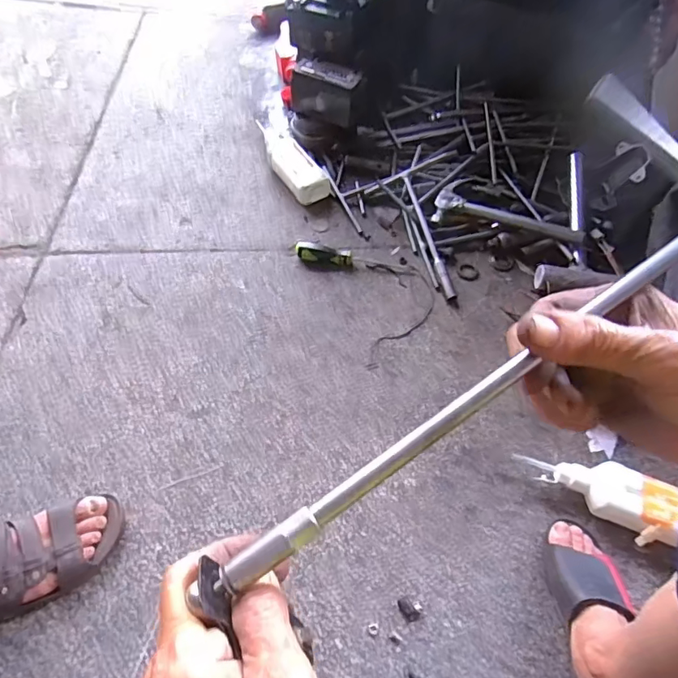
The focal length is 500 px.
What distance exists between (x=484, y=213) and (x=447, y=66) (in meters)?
0.445

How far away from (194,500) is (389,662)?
0.335 meters

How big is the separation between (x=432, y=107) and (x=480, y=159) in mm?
220

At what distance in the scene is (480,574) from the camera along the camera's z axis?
672mm

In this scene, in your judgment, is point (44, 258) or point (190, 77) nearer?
point (44, 258)

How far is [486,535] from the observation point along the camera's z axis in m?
0.699

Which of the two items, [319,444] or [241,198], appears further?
[241,198]

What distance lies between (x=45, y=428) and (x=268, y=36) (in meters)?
1.301

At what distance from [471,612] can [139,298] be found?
2.449 feet

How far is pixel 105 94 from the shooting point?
132.2 centimetres

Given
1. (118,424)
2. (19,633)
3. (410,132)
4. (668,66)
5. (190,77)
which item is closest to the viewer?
(19,633)

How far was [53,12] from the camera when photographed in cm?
159.2

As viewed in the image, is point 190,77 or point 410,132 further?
point 190,77

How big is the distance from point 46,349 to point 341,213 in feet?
2.019

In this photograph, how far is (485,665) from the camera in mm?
616

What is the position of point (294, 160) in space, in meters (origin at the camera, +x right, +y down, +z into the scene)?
(-0.094, -0.380, 1.060)

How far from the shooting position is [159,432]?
77.4cm

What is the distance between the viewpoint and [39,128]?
122.4 centimetres

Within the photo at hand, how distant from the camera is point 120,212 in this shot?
105.6cm

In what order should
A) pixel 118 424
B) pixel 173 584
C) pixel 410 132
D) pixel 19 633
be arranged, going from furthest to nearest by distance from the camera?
1. pixel 410 132
2. pixel 118 424
3. pixel 19 633
4. pixel 173 584

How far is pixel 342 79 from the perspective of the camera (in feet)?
3.513

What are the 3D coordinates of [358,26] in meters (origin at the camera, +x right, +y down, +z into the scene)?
(0.046, -0.731, 1.162)

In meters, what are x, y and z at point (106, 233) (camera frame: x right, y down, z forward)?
(-0.475, -0.216, 1.017)
